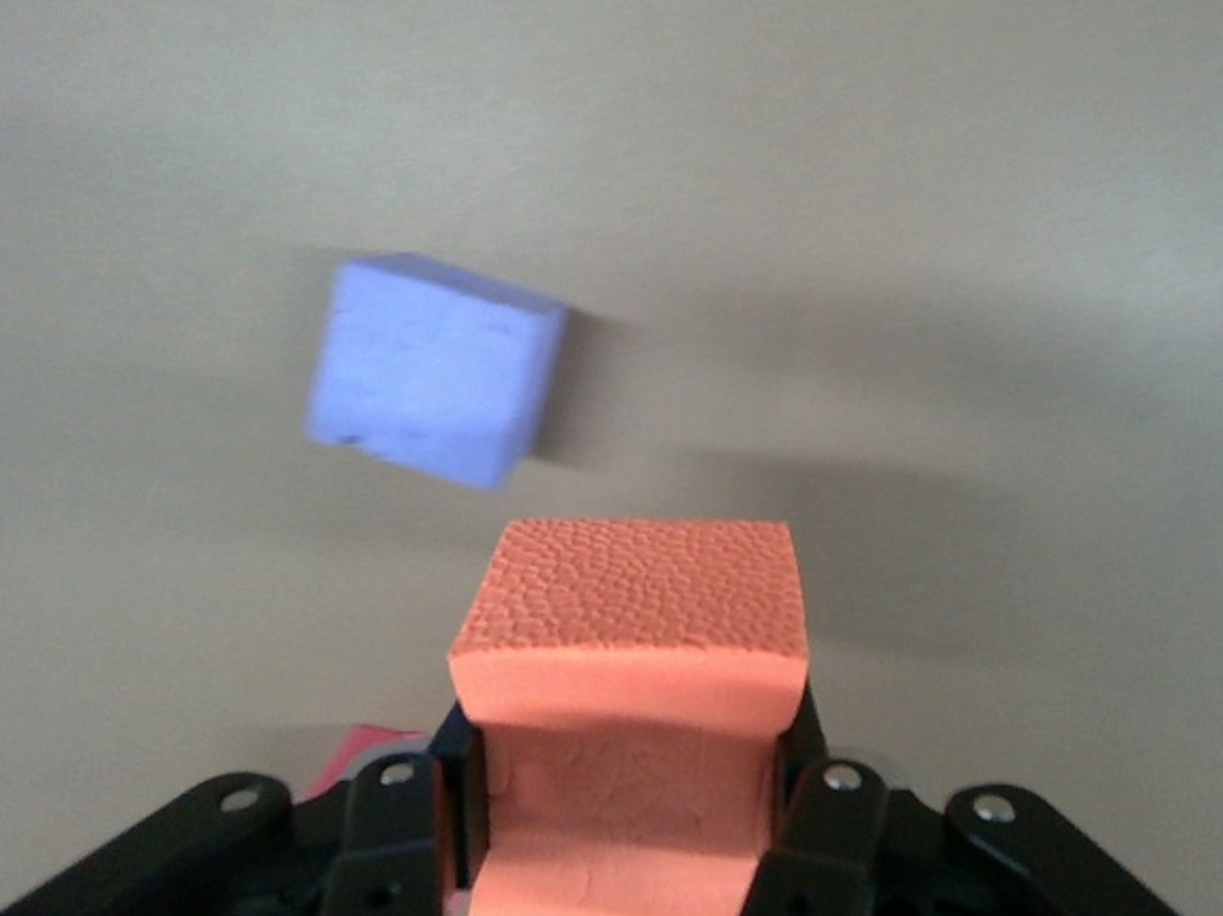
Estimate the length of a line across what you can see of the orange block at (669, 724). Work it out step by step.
Real span ≈ 5.0 cm
Endpoints: (477, 724), (788, 724)
Apparent span = 788 - 477 = 311 px
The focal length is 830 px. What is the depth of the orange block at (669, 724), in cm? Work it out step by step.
Distance = focal length * real span / apparent span = 830 * 5.0 / 311 = 13.3 cm
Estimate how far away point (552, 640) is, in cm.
13.2
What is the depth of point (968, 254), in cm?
30.7
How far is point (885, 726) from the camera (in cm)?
34.8
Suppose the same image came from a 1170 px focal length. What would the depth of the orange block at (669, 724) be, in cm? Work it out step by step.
Distance = focal length * real span / apparent span = 1170 * 5.0 / 311 = 18.8 cm
